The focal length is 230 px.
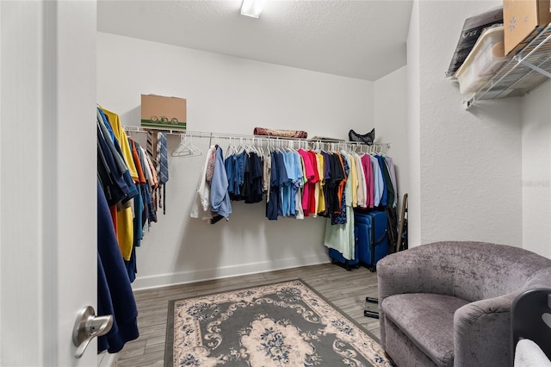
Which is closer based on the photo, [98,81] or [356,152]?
[98,81]

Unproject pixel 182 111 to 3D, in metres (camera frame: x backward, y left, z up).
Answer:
(-2.52, 1.01, 0.78)

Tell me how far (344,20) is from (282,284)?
2.90 metres

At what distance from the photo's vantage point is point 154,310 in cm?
220

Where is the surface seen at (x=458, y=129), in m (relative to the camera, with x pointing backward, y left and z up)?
(-1.95, -1.54, 0.45)

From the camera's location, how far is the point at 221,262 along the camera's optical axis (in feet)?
9.73

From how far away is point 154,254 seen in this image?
271 centimetres

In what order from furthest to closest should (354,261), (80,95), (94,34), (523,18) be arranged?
(354,261)
(523,18)
(94,34)
(80,95)

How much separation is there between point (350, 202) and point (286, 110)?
1.54 m

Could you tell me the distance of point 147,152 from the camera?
7.89 feet

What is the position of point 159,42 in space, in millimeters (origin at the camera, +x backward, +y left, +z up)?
(-2730, 1360, 1653)

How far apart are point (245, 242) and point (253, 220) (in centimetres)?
30

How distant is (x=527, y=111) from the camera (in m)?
1.90

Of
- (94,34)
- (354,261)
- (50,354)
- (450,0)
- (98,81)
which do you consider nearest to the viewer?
(50,354)

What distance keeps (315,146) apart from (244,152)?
1.11 metres

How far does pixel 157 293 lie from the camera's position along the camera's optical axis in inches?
100

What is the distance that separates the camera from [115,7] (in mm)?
2180

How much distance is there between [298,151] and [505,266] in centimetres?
212

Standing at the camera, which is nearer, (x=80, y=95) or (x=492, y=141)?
(x=80, y=95)

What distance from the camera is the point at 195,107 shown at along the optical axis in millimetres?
2867

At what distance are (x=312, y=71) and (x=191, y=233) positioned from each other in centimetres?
281

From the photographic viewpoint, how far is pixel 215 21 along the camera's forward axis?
2359mm

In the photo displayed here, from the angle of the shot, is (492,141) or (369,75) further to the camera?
(369,75)
